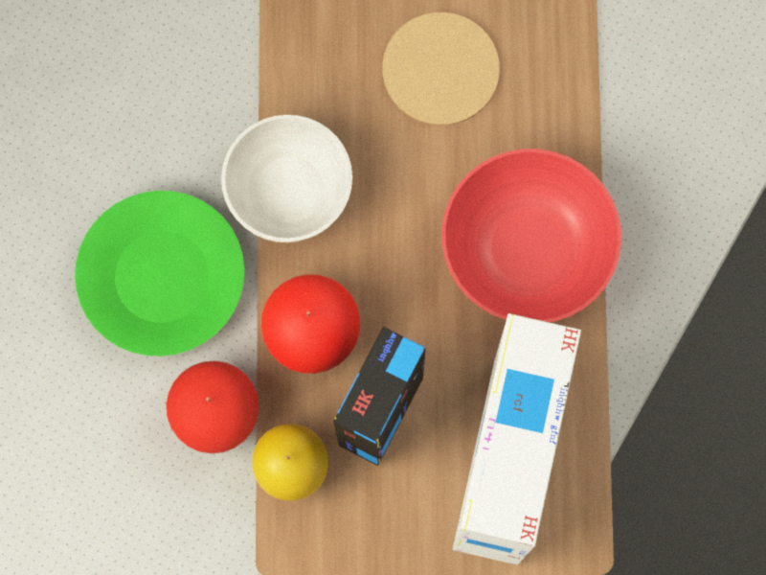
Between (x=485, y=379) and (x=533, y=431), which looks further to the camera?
(x=485, y=379)

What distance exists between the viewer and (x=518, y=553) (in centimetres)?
151.3

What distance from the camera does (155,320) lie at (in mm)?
1667

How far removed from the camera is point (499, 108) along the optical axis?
170.5 centimetres

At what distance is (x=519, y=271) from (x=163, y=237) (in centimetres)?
30.6

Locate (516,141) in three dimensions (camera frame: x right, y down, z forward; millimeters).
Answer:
(116, -126, 1699)

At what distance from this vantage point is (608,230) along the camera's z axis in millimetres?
1648

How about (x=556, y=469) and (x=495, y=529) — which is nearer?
(x=495, y=529)

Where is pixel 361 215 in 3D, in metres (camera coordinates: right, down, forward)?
(-0.019, -0.062, 1.686)

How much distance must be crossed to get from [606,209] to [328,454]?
1.020ft

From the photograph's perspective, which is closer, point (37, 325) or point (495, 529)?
point (495, 529)

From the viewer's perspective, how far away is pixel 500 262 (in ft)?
5.488

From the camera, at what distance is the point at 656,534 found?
252.4cm

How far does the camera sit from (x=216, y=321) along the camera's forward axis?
1652mm

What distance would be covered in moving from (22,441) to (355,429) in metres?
0.323

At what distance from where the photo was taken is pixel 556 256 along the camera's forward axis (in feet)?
5.490

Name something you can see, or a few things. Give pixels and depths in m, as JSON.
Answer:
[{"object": "box", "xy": [380, 396], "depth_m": 1.500}]

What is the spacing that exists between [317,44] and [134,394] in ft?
1.130
